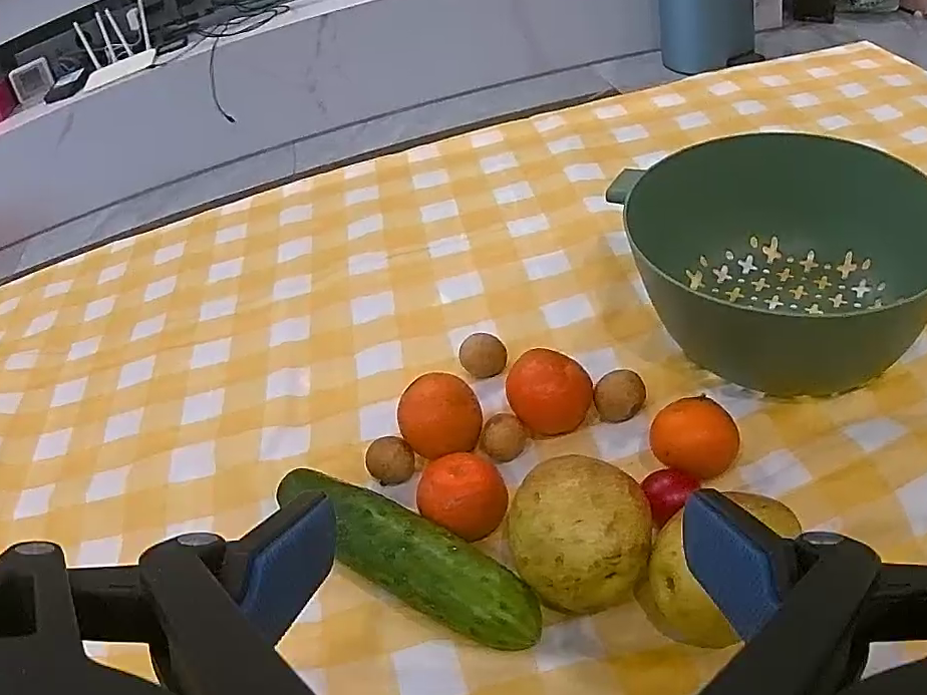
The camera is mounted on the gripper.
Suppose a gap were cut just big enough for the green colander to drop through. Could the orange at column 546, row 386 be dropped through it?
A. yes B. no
A. yes
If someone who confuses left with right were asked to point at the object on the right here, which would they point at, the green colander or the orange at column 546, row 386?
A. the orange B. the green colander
A. the orange
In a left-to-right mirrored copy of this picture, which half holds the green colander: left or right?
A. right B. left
B. left
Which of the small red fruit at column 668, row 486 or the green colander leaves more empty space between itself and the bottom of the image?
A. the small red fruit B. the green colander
B. the green colander
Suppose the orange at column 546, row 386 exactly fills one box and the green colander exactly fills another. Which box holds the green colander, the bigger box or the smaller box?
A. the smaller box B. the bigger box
B. the bigger box
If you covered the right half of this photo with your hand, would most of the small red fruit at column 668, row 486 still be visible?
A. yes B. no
B. no
